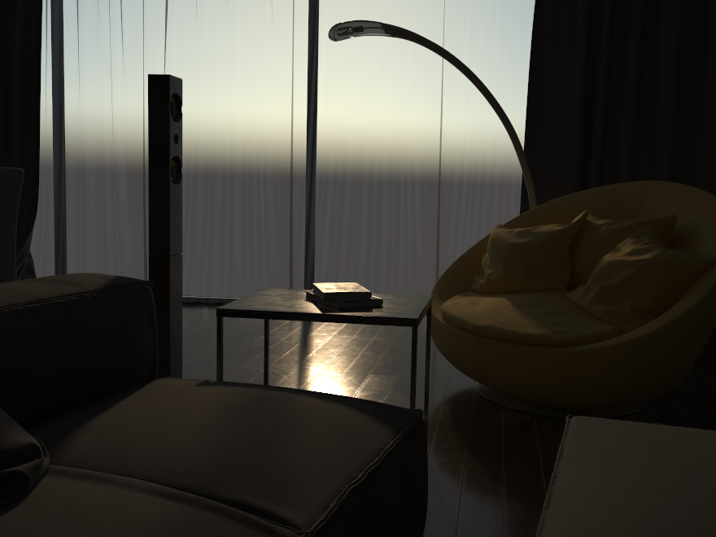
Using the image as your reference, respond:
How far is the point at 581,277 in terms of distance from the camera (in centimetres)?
329

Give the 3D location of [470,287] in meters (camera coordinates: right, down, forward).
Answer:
(0.58, 0.10, 3.66)

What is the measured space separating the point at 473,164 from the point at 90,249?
9.62 ft

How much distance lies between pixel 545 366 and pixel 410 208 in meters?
2.69

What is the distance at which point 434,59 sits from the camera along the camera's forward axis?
16.9 feet

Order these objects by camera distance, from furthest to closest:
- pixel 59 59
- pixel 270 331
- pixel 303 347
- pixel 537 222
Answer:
pixel 59 59, pixel 270 331, pixel 303 347, pixel 537 222

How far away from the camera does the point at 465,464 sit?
7.98ft

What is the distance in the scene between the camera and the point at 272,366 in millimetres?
3717

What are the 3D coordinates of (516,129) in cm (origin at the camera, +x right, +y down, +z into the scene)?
(116, -102, 515)

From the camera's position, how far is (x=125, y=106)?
17.8 ft

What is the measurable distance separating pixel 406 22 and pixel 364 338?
93.2 inches

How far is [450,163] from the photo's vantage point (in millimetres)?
5247

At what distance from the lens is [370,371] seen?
11.9 ft

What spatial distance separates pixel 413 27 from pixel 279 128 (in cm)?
122

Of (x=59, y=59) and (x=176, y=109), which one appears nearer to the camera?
(x=176, y=109)

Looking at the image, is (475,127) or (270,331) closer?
(270,331)

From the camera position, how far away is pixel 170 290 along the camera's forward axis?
2.40 meters

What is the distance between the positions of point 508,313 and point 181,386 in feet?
5.27

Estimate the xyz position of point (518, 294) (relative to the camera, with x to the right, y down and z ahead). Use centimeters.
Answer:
(75, 12, 329)

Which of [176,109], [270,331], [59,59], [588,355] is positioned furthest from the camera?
[59,59]

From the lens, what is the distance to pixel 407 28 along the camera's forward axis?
5.16 metres

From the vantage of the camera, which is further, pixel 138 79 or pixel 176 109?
pixel 138 79

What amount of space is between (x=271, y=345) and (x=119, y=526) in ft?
10.2
